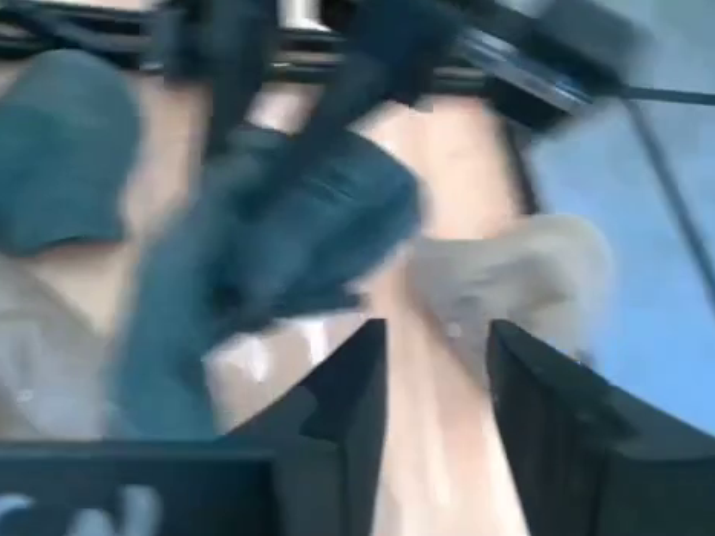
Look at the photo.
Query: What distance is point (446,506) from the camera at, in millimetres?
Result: 429 mm or so.
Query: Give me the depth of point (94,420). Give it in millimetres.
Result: 384 mm from the camera.
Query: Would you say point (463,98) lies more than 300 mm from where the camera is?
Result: yes
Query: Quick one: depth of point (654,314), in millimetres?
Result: About 1628 mm.
